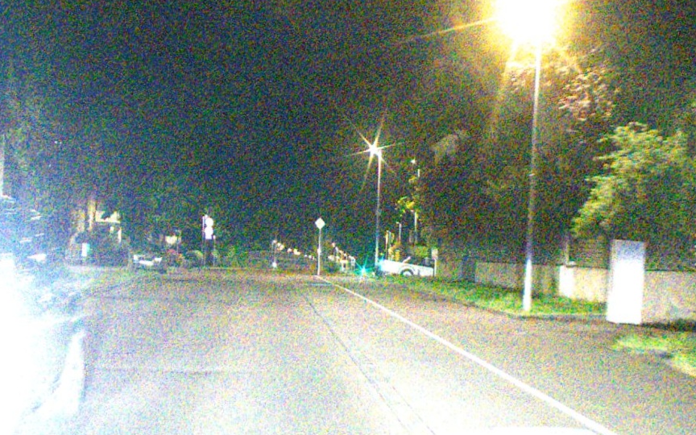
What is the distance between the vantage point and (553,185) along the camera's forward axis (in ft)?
109

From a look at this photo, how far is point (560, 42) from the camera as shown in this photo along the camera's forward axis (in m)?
29.4

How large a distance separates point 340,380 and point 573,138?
854 inches

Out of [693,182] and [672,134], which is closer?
[693,182]

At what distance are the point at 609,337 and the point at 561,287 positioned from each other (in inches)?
512

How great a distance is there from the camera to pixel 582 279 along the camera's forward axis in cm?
3153

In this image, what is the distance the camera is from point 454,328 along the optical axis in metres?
23.0

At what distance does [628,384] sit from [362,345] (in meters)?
5.41

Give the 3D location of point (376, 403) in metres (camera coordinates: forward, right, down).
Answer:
(12.45, 0.27, 1.70)

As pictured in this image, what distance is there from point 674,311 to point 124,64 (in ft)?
108

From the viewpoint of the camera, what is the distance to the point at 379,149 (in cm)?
6430

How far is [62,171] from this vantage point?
1296 inches

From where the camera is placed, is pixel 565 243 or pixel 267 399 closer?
pixel 267 399

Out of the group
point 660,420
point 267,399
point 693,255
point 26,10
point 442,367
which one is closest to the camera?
point 660,420

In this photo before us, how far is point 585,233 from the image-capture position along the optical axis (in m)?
28.4

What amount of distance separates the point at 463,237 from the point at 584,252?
18.7m

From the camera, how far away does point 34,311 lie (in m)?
8.79

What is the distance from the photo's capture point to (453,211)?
5146cm

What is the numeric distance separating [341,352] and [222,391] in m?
5.13

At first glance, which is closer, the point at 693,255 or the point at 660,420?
the point at 660,420

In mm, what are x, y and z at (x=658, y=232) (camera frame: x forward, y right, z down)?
(26882, 6359, 300)

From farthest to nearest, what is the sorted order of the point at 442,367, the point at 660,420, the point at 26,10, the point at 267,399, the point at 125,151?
1. the point at 125,151
2. the point at 26,10
3. the point at 442,367
4. the point at 267,399
5. the point at 660,420

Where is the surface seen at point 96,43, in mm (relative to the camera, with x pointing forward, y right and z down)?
(33607, -6532, -4280)
